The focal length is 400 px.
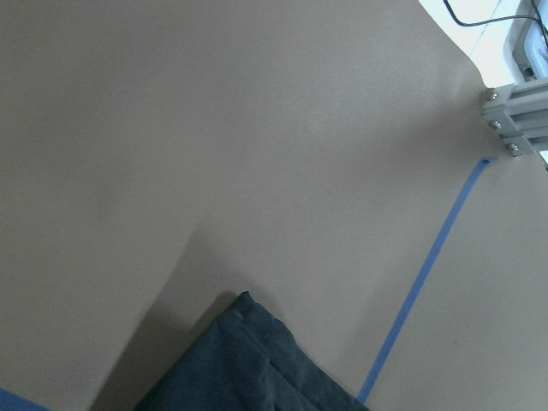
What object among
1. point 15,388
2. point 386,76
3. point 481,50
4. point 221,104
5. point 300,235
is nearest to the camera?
point 15,388

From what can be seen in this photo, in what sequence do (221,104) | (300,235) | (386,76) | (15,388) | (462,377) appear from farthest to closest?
(462,377), (386,76), (300,235), (221,104), (15,388)

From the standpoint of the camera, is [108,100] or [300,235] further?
[300,235]

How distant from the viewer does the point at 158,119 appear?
0.806ft

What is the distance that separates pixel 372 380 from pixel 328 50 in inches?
10.28

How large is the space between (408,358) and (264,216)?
7.13 inches

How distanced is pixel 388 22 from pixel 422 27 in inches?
1.51

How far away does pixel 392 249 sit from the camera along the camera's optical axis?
1.073 ft

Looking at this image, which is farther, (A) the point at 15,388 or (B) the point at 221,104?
(B) the point at 221,104

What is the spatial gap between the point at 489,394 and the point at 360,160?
0.27m

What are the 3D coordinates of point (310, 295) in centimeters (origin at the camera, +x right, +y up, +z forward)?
(2.6, -6.4, 29.0)

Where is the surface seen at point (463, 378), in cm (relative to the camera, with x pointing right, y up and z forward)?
(17.5, -15.8, 36.7)

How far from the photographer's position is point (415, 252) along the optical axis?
0.34 meters

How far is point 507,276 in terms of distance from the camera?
397 mm

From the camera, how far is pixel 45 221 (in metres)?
0.22

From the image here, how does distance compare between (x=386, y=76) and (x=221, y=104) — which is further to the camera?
(x=386, y=76)

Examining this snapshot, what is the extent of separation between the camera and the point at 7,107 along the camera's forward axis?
0.690 ft

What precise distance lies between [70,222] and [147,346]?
0.285 ft

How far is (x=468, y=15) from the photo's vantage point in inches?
20.88

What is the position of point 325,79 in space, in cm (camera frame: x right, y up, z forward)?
(3.9, 9.7, 29.9)

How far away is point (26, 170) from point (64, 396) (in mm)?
127

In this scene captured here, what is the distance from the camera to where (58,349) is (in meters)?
0.22

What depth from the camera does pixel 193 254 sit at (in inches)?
10.04
